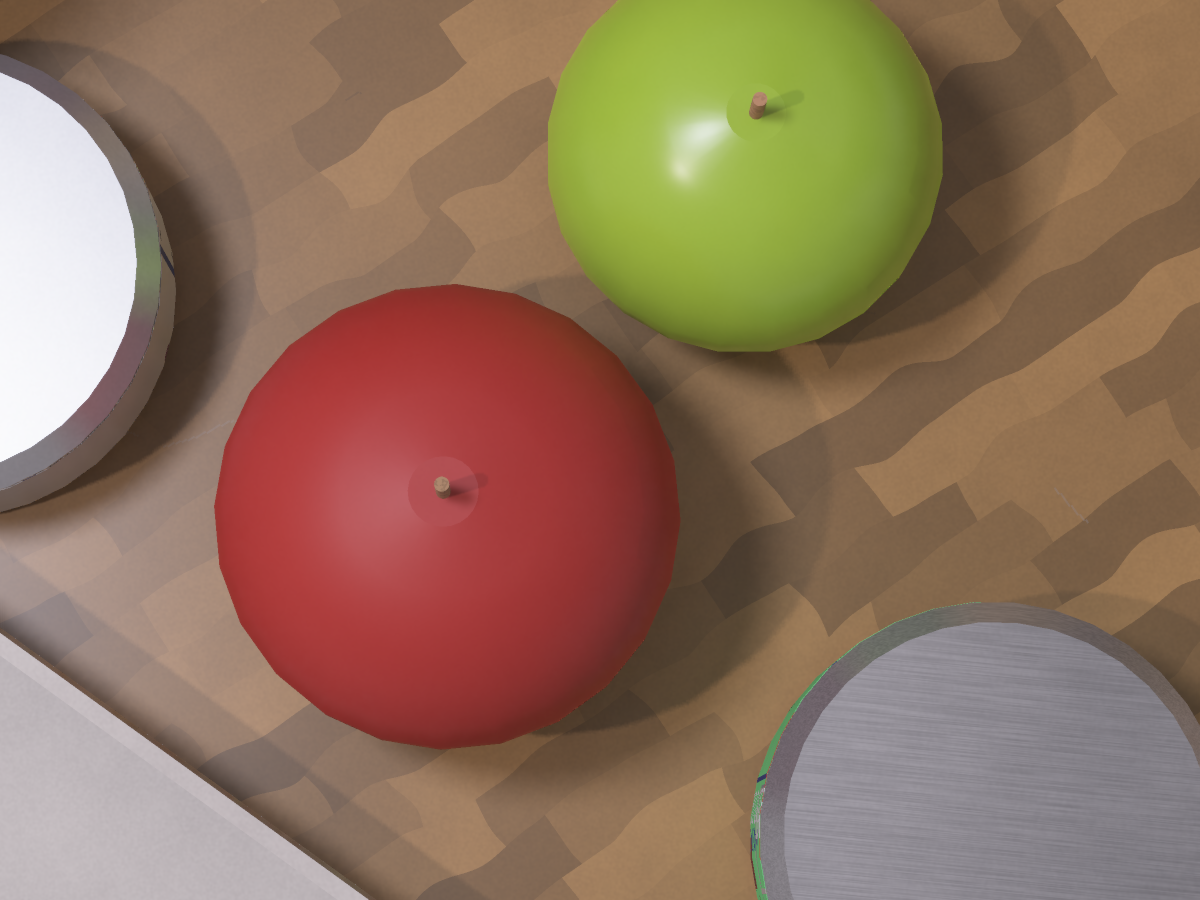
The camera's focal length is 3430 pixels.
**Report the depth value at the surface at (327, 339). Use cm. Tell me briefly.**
It's roughly 59.6 centimetres from the lens.

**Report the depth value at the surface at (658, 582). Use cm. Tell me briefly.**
It's roughly 60.0 centimetres from the lens.

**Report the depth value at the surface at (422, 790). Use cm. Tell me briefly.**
It's roughly 64.5 centimetres from the lens.

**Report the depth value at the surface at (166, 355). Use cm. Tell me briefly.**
It's roughly 65.1 centimetres from the lens.

